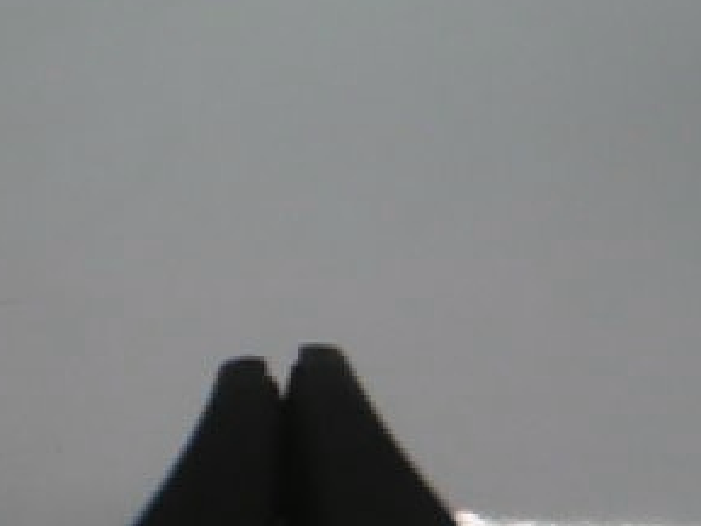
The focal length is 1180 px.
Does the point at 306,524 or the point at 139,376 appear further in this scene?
the point at 139,376

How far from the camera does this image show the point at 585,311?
0.260 metres

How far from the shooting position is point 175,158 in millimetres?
271

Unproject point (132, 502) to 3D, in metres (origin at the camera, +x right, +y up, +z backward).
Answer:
(-0.047, -0.051, -0.259)

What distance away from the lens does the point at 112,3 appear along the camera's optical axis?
278mm

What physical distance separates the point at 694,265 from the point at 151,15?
0.443 feet

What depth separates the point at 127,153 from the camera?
0.891 feet

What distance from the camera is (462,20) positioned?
271 mm

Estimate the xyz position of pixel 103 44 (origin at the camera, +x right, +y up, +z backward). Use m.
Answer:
(-0.059, 0.052, -0.276)

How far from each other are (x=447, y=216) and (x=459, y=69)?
0.034 m

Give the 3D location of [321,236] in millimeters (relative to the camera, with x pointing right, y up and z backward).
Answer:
(-6, 6, -266)

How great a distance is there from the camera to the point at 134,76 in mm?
275

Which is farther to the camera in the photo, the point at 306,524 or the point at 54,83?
the point at 54,83

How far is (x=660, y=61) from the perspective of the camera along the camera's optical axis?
0.877 ft

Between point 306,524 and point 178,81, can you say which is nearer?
point 306,524

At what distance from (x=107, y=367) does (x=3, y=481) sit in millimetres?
32

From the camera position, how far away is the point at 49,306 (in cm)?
26.7

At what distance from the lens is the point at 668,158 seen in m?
0.264

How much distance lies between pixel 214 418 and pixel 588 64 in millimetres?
189

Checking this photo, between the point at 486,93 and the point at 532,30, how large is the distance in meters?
0.018

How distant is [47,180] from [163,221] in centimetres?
3.0
